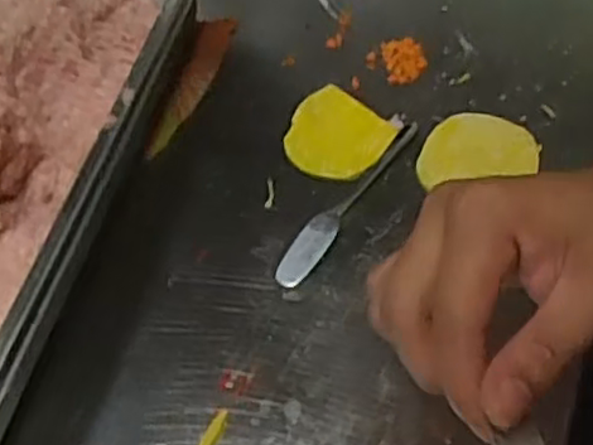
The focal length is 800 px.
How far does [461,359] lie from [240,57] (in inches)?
17.75

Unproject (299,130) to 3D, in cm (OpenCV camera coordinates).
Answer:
(0.3, -5.7, 50.8)

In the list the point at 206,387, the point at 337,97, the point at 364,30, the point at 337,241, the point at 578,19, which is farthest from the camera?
the point at 578,19

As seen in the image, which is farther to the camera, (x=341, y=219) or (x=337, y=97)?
(x=337, y=97)

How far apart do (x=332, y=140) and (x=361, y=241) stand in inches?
2.98

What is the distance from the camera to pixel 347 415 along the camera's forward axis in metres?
0.401

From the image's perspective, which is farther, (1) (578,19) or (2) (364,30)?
(1) (578,19)

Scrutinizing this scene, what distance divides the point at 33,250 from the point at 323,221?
0.503 ft

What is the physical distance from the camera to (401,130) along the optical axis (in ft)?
1.643

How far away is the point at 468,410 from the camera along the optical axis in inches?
10.70

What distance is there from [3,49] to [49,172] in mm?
78

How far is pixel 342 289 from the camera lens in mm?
444

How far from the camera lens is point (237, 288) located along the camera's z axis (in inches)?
17.87

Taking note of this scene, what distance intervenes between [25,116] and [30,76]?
0.024 m

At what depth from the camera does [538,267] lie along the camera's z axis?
27.4cm

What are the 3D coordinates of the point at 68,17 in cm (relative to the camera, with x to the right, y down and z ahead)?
(-12.9, -11.7, 48.9)

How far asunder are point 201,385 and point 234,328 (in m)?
0.036

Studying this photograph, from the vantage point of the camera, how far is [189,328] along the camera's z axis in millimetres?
436

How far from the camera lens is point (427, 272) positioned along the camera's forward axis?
0.285m

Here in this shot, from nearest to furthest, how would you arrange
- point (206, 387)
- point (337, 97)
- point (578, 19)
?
point (206, 387) → point (337, 97) → point (578, 19)

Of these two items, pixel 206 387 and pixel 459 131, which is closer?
pixel 206 387

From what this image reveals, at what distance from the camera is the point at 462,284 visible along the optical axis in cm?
26.9

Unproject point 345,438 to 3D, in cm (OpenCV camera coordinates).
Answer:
(2.5, 10.8, 39.4)
